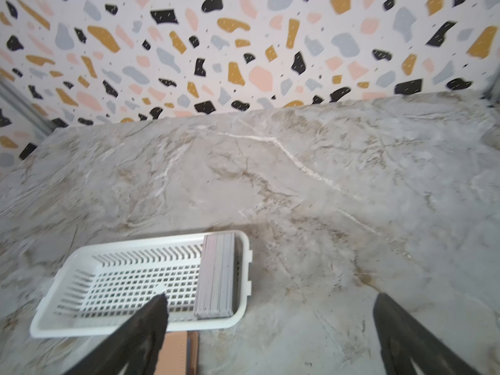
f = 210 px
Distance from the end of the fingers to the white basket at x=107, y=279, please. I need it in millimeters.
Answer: about 345mm
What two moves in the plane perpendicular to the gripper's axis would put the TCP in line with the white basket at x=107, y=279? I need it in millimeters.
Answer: 251mm left, then 173mm down
